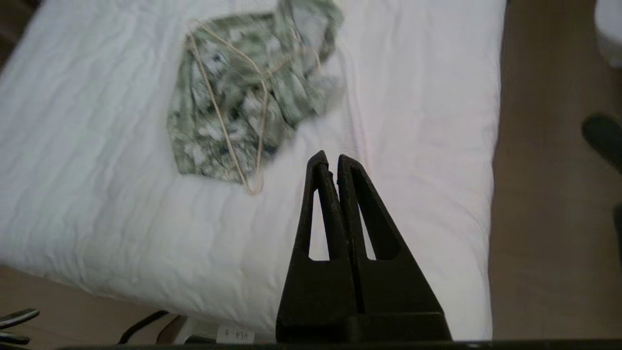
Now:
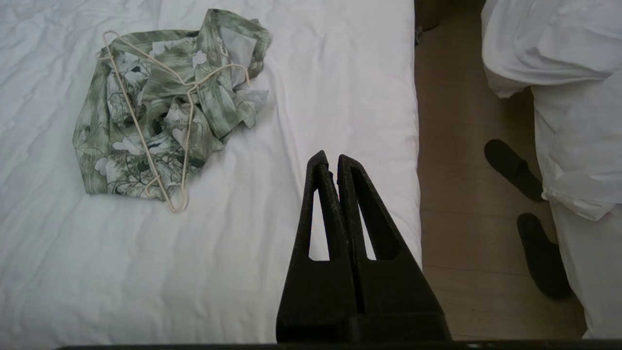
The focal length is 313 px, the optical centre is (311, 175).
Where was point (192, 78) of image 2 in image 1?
[266, 65]
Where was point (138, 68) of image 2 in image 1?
[218, 57]
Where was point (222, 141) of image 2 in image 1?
[294, 127]
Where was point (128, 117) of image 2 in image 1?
[210, 105]
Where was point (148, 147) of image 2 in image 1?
[228, 132]
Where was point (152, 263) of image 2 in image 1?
[233, 238]
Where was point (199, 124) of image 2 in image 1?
[272, 113]
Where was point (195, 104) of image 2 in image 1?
[269, 92]
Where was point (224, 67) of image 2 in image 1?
[296, 52]
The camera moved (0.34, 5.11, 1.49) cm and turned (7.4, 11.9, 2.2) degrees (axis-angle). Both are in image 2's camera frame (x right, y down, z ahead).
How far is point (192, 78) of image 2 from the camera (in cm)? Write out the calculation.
Match in image 1: (266, 65)
Lens distortion: small
Without the rotation = (266, 65) rotated by (-7.4, -11.9, -2.2) degrees = (196, 107)
Parallax in y = 107 - 78 = 29 px
Pixels from centre = 107 - 175 = -68 px
Depth = (focal length * move down - pixels from centre * move ahead) / parallax = (313 * 5.11 - (-68) * 1.49) / 29 = (1599.43 - (-101.32)) / 29 = 1700.75 / 29 = 58.6 cm
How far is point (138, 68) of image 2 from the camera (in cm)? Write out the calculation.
Match in image 1: (218, 57)
Lens distortion: small
Without the rotation = (218, 57) rotated by (-7.4, -11.9, -2.2) degrees = (143, 98)
Parallax in y = 98 - 68 = 30 px
Pixels from centre = 98 - 175 = -77 px
Depth = (focal length * move down - pixels from centre * move ahead) / parallax = (313 * 5.11 - (-77) * 1.49) / 30 = (1599.43 - (-114.73)) / 30 = 1714.16 / 30 = 57.1 cm
